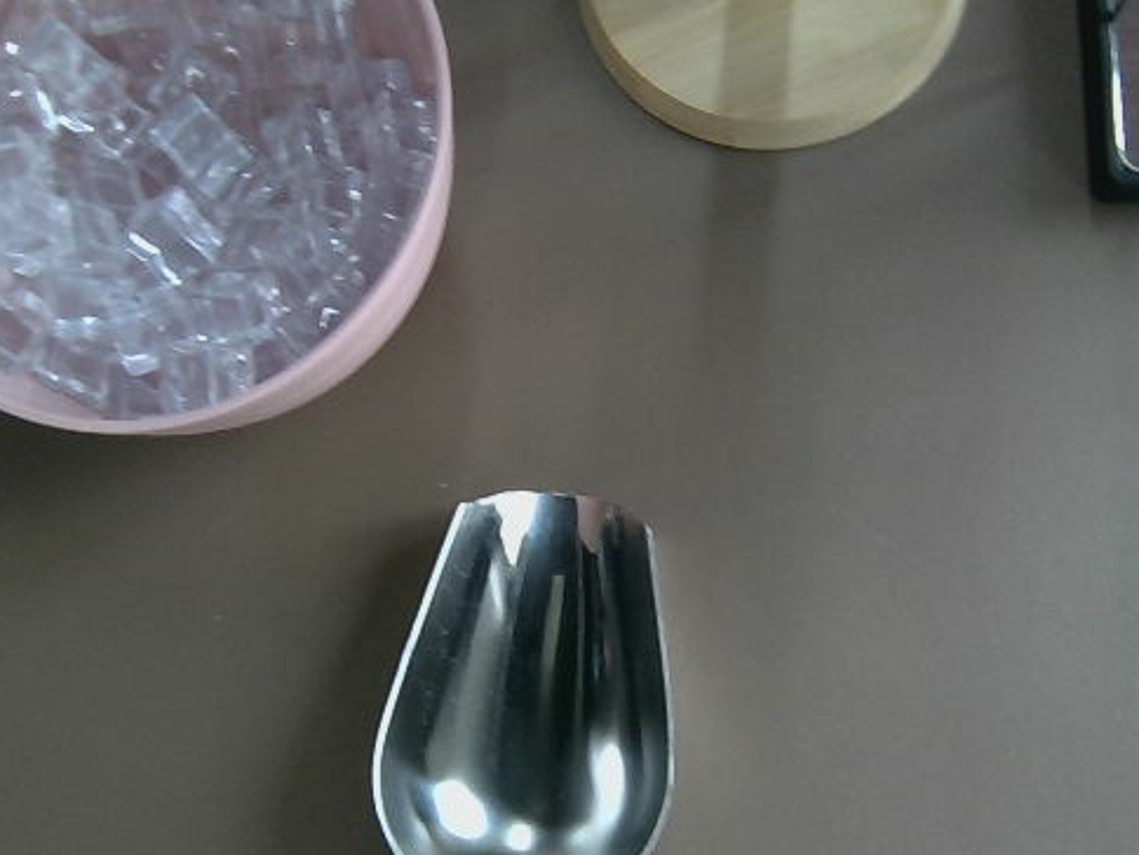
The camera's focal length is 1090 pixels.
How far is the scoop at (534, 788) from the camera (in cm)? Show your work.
Real size ≈ 10.1 cm
Opposite edges: (374, 788), (670, 788)
Size in the image = 670 - 374 = 296 px
Depth = focal length * real size / size in the image = 1090 * 10.1 / 296 = 37.2 cm
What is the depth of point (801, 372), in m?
0.44
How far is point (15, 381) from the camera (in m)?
0.40
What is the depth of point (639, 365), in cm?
44.7
